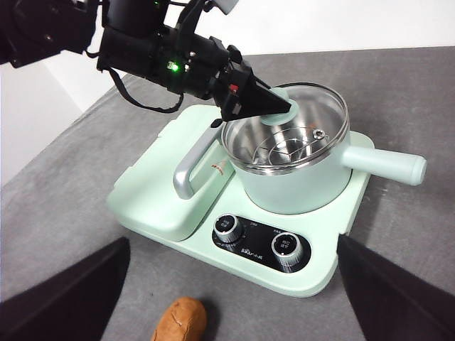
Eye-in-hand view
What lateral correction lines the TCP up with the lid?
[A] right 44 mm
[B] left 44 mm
[A] right 44 mm

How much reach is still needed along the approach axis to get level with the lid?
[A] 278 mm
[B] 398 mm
[A] 278 mm

